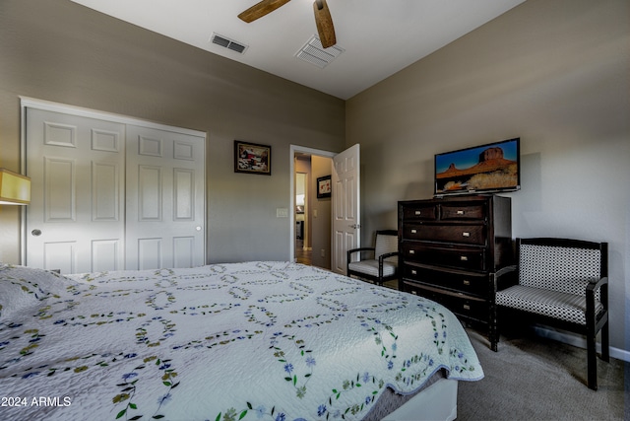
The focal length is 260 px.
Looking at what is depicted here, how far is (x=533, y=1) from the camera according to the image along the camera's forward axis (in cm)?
240

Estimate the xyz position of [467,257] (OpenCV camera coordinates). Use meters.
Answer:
(1.39, 0.43, 2.34)

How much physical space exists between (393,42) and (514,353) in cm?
335

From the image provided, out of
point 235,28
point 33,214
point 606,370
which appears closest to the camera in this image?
point 606,370

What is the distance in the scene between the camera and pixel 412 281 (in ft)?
9.12

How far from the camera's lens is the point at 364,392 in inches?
34.9

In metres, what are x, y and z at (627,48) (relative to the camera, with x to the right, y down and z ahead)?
(2.38, -1.23, 1.96)

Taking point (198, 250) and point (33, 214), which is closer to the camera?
point (33, 214)

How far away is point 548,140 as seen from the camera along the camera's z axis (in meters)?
2.32

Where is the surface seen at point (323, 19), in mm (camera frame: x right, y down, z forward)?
(68, -1543, 2078)

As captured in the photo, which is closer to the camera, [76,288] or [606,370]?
[76,288]

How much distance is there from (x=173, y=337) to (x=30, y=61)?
3.10m

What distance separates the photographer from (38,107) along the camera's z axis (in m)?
2.37

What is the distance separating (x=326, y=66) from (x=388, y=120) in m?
1.17

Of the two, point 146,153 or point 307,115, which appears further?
point 307,115

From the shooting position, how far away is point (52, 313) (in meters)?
1.08

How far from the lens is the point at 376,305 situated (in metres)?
1.23

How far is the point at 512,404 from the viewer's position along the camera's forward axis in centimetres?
151

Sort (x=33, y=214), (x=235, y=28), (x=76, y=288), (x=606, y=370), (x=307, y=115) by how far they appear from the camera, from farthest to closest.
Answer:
1. (x=307, y=115)
2. (x=235, y=28)
3. (x=33, y=214)
4. (x=606, y=370)
5. (x=76, y=288)

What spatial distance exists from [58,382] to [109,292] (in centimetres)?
88

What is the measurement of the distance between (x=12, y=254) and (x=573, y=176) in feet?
16.0

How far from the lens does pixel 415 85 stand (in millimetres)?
3438

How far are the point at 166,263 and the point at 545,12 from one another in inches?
179
